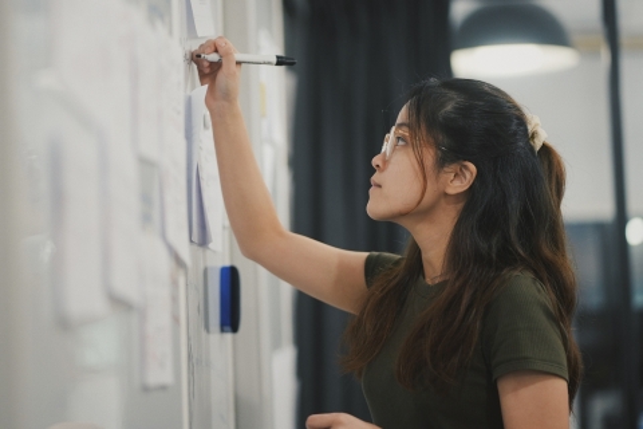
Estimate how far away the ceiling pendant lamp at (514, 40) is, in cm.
307.7
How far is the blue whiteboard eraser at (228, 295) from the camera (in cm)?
208.5
